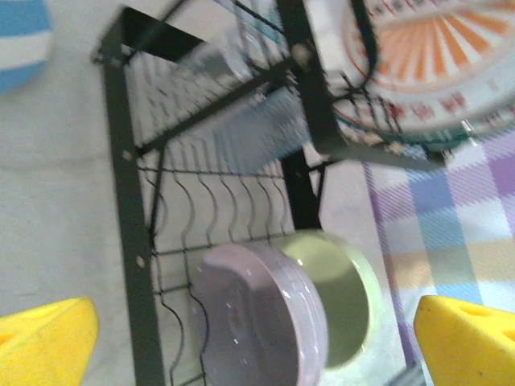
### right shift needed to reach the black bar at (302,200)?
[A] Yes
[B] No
A

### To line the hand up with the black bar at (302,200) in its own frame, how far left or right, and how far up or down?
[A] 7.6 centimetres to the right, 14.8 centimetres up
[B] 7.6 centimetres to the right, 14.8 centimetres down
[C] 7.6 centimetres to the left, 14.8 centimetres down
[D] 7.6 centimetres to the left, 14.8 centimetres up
B

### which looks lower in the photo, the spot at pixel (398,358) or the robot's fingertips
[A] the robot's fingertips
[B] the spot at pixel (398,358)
B

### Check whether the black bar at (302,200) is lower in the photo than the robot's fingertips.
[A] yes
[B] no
B

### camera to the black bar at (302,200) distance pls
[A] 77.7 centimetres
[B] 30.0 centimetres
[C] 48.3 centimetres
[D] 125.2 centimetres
C

